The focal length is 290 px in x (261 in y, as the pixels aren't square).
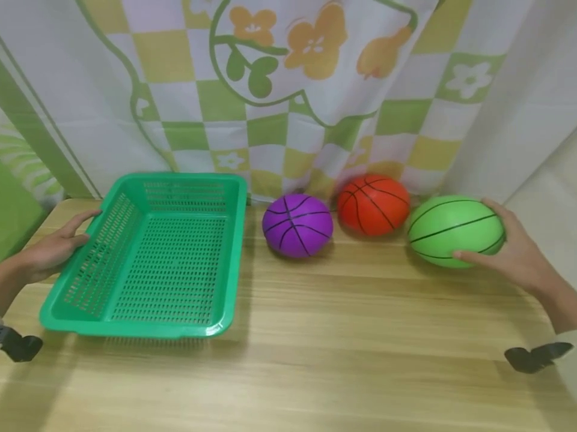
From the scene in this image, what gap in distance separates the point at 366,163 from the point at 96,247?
1.720ft

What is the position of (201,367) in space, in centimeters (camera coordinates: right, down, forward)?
(-13.2, 25.4, 42.6)

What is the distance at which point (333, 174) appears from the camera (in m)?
0.566

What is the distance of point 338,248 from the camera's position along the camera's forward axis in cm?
59.6

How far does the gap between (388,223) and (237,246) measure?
0.903 ft

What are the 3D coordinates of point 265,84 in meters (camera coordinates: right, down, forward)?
(-0.035, -0.218, 0.432)

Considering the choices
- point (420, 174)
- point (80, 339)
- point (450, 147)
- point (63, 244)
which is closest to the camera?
point (63, 244)

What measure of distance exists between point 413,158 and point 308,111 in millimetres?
229

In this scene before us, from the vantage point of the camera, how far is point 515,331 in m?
0.500

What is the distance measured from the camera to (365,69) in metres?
0.399

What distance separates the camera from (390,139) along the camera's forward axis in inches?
21.56

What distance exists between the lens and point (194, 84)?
1.408 ft

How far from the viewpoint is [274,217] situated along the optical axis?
0.511m

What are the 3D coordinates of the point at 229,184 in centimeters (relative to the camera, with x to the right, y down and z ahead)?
(-12.0, -7.0, 57.5)

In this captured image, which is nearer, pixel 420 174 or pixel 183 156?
pixel 183 156

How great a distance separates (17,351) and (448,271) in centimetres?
66.9

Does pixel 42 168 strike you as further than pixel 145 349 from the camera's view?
Yes

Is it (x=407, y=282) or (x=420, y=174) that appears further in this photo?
(x=420, y=174)

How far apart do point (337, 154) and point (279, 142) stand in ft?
0.349

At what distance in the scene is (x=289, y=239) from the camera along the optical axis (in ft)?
1.633

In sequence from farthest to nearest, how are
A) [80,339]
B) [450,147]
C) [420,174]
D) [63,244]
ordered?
[420,174]
[450,147]
[80,339]
[63,244]

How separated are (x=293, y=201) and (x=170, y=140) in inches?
10.05

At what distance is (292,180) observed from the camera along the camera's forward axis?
0.592 m
